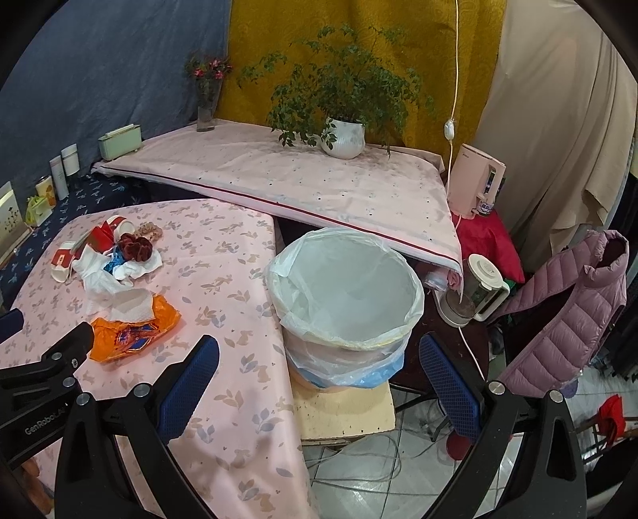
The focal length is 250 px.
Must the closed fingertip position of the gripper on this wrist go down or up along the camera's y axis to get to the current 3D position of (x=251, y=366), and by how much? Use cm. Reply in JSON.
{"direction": "down", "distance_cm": 8.1}

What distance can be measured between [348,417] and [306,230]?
1.363ft

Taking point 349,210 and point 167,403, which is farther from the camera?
point 349,210

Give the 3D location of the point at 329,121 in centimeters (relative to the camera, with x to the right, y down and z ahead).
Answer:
(2.8, -48.1, 70.6)

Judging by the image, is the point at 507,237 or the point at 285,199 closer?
the point at 285,199

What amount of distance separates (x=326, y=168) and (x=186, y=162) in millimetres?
445

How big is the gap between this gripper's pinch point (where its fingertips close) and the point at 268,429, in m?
0.174

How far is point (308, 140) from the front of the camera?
0.756 m

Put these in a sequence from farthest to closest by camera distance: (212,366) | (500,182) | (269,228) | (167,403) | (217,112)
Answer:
(217,112), (500,182), (269,228), (212,366), (167,403)

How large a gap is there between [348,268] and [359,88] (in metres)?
0.569

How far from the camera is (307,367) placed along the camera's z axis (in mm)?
329

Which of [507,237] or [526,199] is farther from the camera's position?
[526,199]

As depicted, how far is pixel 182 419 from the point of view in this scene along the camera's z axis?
0.067m

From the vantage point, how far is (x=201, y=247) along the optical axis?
42.2cm

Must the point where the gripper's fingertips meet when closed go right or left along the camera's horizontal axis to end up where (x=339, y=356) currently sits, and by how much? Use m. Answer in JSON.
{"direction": "right", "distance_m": 0.023}

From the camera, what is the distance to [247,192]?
530mm

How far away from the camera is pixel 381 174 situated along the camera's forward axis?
734mm

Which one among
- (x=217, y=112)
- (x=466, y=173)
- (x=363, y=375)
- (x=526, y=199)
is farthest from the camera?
(x=217, y=112)

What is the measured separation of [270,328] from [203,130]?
1.171 m

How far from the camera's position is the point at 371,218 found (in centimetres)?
50.7

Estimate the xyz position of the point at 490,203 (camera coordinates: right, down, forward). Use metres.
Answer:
(0.559, -0.215, 0.653)

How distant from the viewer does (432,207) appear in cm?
62.0

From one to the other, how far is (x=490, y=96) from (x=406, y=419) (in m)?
1.323

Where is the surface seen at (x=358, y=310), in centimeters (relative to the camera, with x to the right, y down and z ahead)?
(8.5, 9.6, 55.2)

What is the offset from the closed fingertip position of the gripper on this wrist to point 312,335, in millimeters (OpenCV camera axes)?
(-12, 48, 172)

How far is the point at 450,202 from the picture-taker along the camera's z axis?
2.446 feet

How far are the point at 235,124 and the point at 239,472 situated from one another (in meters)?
1.404
